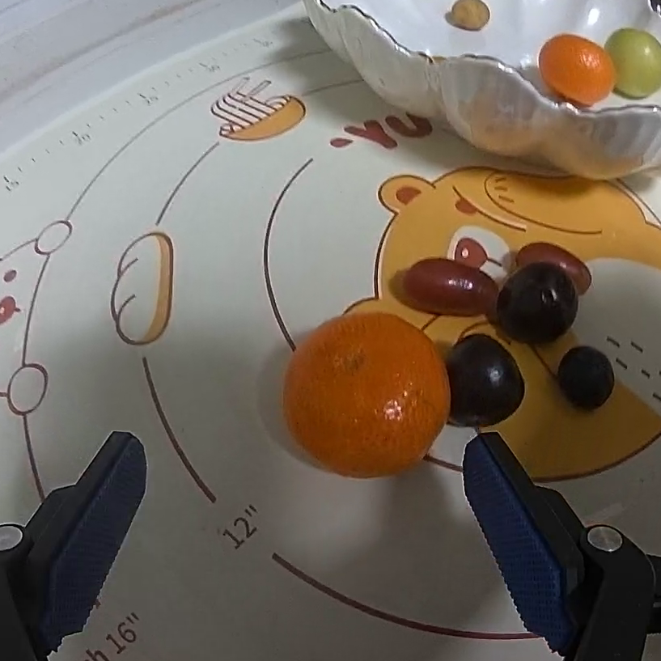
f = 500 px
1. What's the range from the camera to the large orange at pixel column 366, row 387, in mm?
119
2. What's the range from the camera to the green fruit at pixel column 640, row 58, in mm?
232
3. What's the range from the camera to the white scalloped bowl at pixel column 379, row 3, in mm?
293
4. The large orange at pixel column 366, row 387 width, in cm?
4.4
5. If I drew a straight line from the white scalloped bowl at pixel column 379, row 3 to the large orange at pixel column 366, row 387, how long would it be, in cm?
28.9
